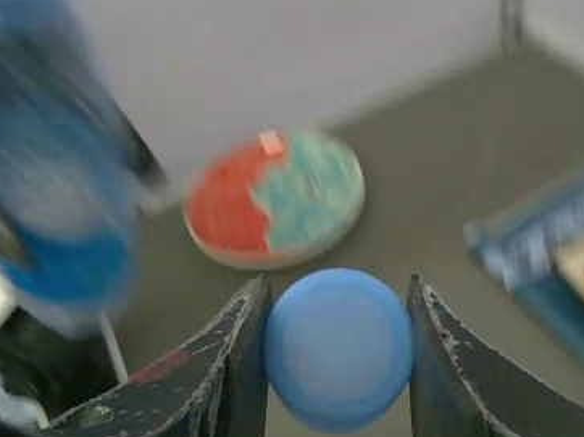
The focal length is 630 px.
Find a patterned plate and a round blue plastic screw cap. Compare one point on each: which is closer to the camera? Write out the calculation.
Patterned plate: pixel (283, 197), depth ≈ 77.8 cm
Round blue plastic screw cap: pixel (336, 337), depth ≈ 12.8 cm
Compare the depths: 12.8 < 77.8
Closer: round blue plastic screw cap
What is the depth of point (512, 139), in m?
0.82
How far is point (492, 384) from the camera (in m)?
0.09
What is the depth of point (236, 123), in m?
0.90
